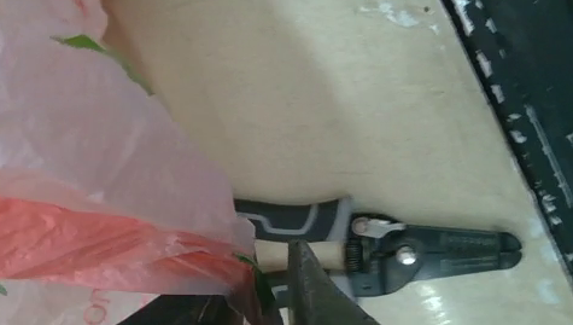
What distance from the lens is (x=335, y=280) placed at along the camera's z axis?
239 mm

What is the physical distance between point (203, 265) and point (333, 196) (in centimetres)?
13.3

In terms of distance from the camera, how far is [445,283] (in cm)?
23.8

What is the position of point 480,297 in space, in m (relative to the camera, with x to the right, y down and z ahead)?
(0.089, 0.062, 0.236)

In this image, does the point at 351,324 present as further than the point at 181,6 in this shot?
No

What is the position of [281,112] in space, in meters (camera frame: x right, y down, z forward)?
(-0.002, -0.023, 0.241)

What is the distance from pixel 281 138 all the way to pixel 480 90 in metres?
0.091

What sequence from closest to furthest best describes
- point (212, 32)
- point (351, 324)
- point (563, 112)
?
point (351, 324), point (563, 112), point (212, 32)

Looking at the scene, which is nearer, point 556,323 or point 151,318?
point 151,318

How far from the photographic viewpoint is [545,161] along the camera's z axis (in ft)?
0.722

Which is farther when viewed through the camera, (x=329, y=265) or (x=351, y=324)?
(x=329, y=265)

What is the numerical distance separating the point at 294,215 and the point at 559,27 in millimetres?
137

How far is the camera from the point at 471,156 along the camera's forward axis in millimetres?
228

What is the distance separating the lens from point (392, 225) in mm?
232

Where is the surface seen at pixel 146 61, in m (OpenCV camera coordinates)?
(-0.067, -0.049, 0.250)

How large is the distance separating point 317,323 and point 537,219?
177 mm

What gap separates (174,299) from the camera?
0.319ft

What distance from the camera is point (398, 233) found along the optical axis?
0.762 feet

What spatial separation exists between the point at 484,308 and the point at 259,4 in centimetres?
17.3

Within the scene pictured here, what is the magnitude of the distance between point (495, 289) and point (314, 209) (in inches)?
3.56

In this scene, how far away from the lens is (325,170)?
0.241 meters

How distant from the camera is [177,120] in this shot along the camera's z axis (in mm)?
252

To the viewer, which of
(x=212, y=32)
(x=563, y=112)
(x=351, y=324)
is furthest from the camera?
(x=212, y=32)
